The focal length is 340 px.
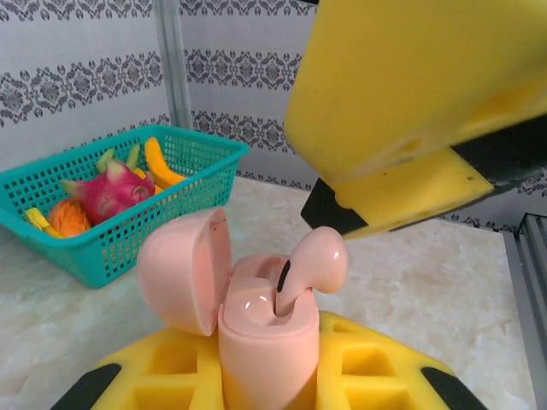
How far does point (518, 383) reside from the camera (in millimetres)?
319

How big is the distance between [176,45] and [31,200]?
42.5 centimetres

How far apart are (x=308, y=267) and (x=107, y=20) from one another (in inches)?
27.44

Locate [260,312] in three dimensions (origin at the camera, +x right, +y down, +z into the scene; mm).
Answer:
(-2, 22, 71)

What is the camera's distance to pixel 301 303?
6.9 centimetres

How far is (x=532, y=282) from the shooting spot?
456 millimetres

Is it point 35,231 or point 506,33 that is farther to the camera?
point 35,231

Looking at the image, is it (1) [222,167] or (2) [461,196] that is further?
(1) [222,167]

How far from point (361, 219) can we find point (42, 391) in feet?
1.194

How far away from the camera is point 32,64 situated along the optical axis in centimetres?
50.6

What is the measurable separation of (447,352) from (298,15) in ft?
1.863

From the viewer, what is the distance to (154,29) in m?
0.696

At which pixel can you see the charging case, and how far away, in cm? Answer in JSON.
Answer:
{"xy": [265, 342], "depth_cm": 5.8}

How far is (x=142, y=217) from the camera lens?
43.2 cm

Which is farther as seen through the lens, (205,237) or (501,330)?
(501,330)

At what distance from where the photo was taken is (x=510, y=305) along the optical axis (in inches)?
15.79

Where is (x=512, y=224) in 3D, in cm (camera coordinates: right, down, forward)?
(43.7, 2.9, 59.4)

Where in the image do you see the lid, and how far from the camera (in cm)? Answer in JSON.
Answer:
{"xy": [184, 269], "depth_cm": 6.0}

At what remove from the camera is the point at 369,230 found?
11.5 centimetres
